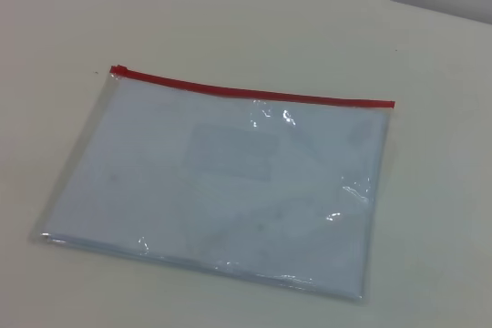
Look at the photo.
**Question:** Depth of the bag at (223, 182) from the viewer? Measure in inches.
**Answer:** About 22.1 inches.

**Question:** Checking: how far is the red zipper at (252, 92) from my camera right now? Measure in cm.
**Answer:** Close to 62.7 centimeters.

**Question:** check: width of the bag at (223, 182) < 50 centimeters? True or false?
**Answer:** True

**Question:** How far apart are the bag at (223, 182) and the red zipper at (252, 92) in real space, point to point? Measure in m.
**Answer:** Around 0.128 meters, point to point.

